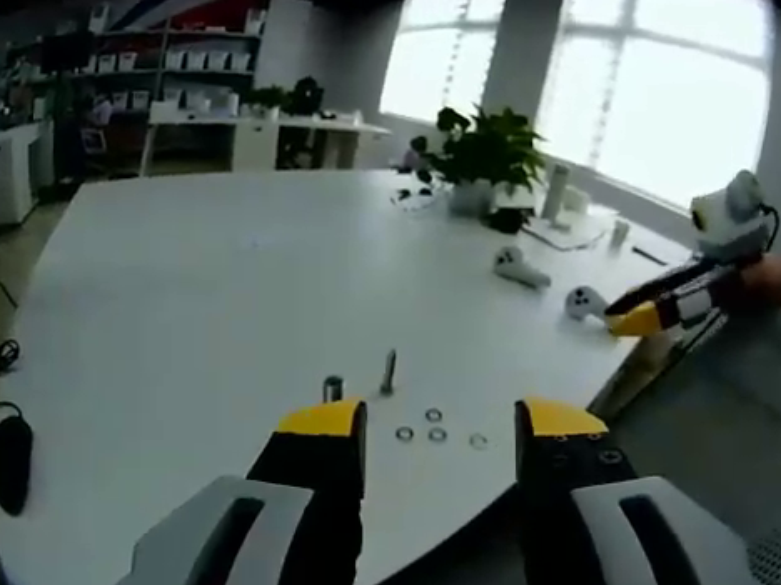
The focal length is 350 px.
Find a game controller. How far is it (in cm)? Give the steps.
Position in the image: (509, 265)
Opposite edges: (494, 256), (547, 276)
Span in pixels = sqrt((547 - 494)^2 + (276 - 256)^2) = 57 px
Actual span ≈ 12.3 cm
Distance = focal length * actual span / span in pixels = 350 * 12.3 / 57 = 75.5 cm
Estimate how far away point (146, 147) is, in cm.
220.7
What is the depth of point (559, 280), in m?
0.794
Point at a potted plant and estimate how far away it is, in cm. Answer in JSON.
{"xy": [488, 149], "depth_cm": 105.8}
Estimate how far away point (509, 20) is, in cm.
280.2
